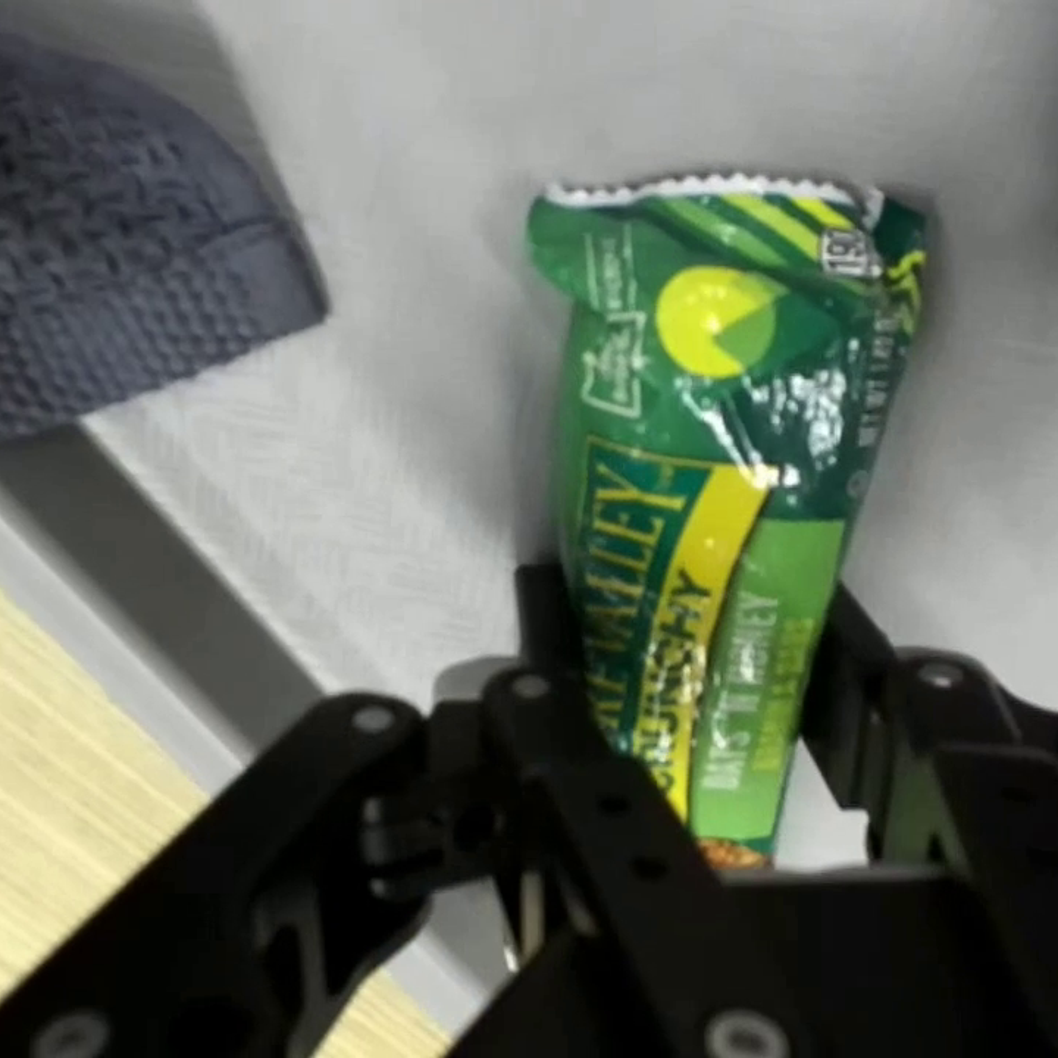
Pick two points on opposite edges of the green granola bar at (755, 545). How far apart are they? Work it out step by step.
Physical span ~ 9.1 cm
Edges: (721, 174), (780, 817)
Span in the image = sqrt((780 - 721)**2 + (817 - 174)**2) = 646 px
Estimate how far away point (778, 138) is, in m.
0.142
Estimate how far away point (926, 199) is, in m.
0.144
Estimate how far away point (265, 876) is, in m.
0.095
